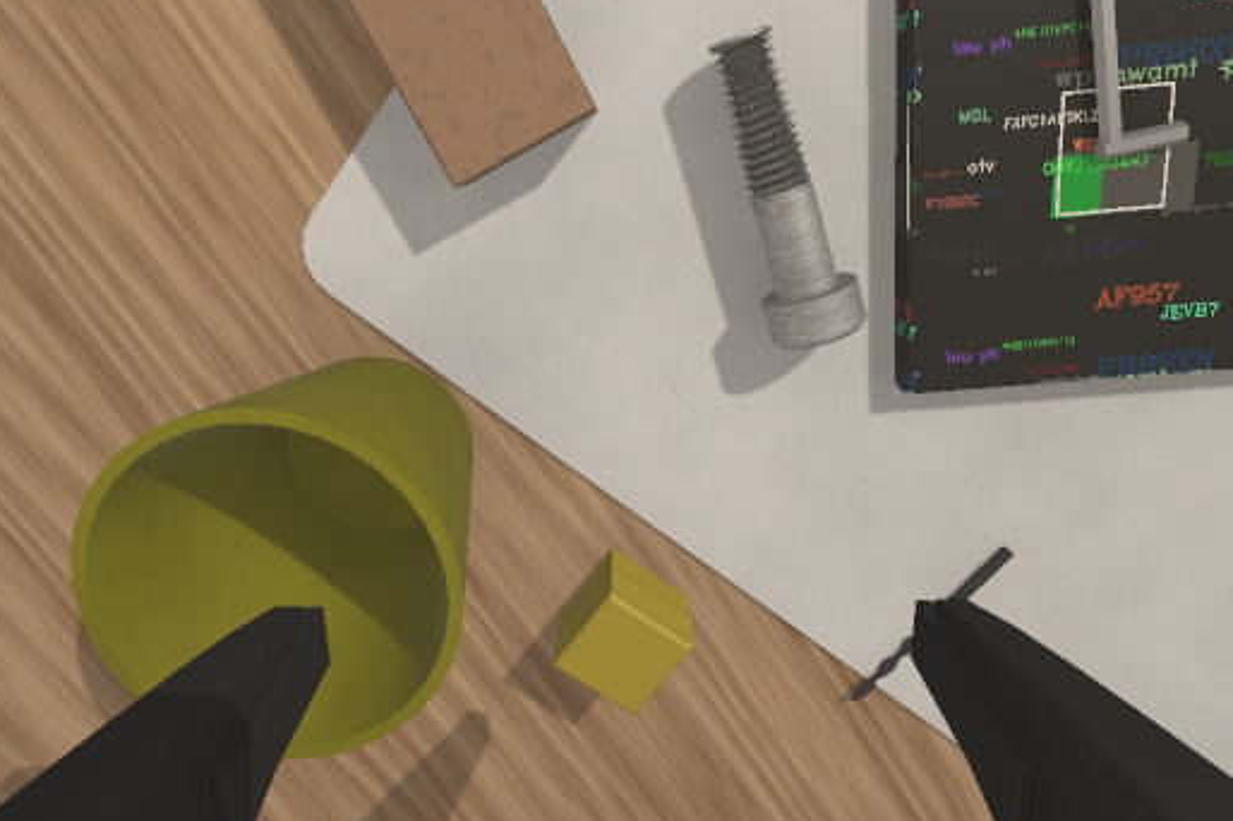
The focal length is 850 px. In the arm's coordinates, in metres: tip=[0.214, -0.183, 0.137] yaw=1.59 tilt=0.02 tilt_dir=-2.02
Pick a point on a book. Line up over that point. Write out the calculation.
Book: pixel (1195, 49)
Where the gripper would land: (622, 374)
Gap right in the picture ≈ 0.137 m
Gap up in the picture ≈ 0.081 m
Picture right, in the arm's axes = (cos(yaw), sin(yaw)) = (cos(1.59), sin(1.59)) = (-0.019, 1.000)
Picture up, in the arm's axes = (-sin(yaw), cos(yaw)) = (-1.000, -0.019)
Move = gap right × picture right + gap up × picture up = 0.137 × (-0.019, 1.000) + 0.081 × (-1.000, -0.019) = (-0.084, 0.135) m
Target = tip + move = (0.214, -0.183) + (-0.084, 0.135) = (0.130, -0.048) m
Length of the move = √((-0.084)² + 0.135²) = 0.159 m
Lined up before the move (within 0.02 m)? 0.159 ≥ 0.02, so no
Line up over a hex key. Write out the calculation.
Hex key: pixel (1109, 66)
Where the gripper would land: (622, 374)
Gap right in the picture ≈ 0.115 m
Gap up in the picture ≈ 0.078 m
Picture right, in the arm's axes = (cos(yaw), sin(yaw)) = (cos(1.59), sin(1.59)) = (-0.019, 1.000)
Picture up, in the arm's axes = (-sin(yaw), cos(yaw)) = (-1.000, -0.019)
Move = gap right × picture right + gap up × picture up = 0.115 × (-0.019, 1.000) + 0.078 × (-1.000, -0.019) = (-0.080, 0.114) m
Target = tip + move = (0.214, -0.183) + (-0.080, 0.114) = (0.134, -0.069) m
Length of the move = √((-0.080)² + 0.114²) = 0.139 m
Lined up before the move (within 0.02 m)? 0.139 ≥ 0.02, so no
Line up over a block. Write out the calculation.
Block: pixel (622, 632)
Where the gripper would land: (622, 374)
Gap right in the picture ≈ -0.001 m
Gap up in the picture ≈ -0.065 m
Picture right, in the arm's axes = (cos(yaw), sin(yaw)) = (cos(1.59), sin(1.59)) = (-0.019, 1.000)
Picture up, in the arm's axes = (-sin(yaw), cos(yaw)) = (-1.000, -0.019)
Move = gap right × picture right + gap up × picture up = -0.001 × (-0.019, 1.000) + (-0.065) × (-1.000, -0.019) = (0.065, 0.000) m
Target = tip + move = (0.214, -0.183) + (0.065, 0.000) = (0.279, -0.183) m
Length of the move = √(0.065² + 0.000²) = 0.065 m
Lined up before the move (within 0.02 m)? 0.065 ≥ 0.02, so no
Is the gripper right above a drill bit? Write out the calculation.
Drill bit: pixel (963, 589)
Where the gripper would land: (622, 374)
Gap right in the picture ≈ 0.100 m
Gap up in the picture ≈ -0.067 m
Picture right, in the arm's axes = (cos(yaw), sin(yaw)) = (cos(1.59), sin(1.59)) = (-0.019, 1.000)
Picture up, in the arm's axes = (-sin(yaw), cos(yaw)) = (-1.000, -0.019)
Move = gap right × picture right + gap up × picture up = 0.100 × (-0.019, 1.000) + (-0.067) × (-1.000, -0.019) = (0.065, 0.101) m
Target = tip + move = (0.214, -0.183) + (0.065, 0.101) = (0.279, -0.082) m
Length of the move = √(0.065² + 0.101²) = 0.120 m
Lined up (within 0.02 m)? 0.120 ≥ 0.02, so no
